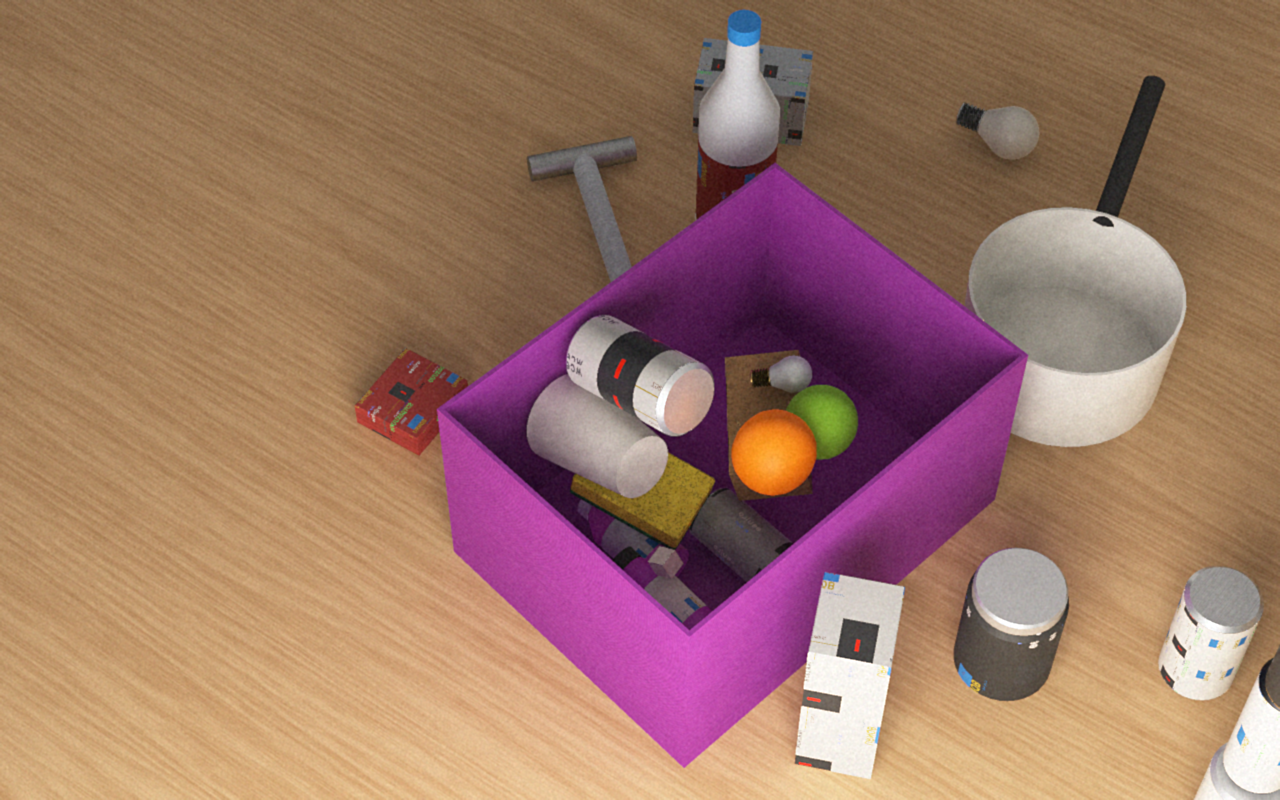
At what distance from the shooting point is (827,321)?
212.6 centimetres

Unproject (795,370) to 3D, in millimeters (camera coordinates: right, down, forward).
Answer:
(136, -26, 1977)

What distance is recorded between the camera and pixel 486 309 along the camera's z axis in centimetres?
222.2

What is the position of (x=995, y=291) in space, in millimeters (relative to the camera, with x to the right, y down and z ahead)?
(348, -106, 2214)

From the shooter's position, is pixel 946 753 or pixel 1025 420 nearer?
pixel 946 753

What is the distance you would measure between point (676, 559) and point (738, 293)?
31.7cm

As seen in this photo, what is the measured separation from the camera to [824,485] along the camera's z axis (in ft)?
6.88

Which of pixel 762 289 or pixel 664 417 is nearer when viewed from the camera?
pixel 664 417

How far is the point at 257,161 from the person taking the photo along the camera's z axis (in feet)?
7.67

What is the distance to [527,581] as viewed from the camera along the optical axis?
1.95 metres

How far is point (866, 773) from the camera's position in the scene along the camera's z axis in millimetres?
1915

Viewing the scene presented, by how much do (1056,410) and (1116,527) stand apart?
120 millimetres

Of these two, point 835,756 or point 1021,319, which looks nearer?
point 835,756

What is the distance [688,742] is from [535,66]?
842 millimetres

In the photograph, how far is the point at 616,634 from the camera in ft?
6.12

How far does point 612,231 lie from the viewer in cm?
224.9

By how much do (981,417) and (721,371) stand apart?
0.33 metres
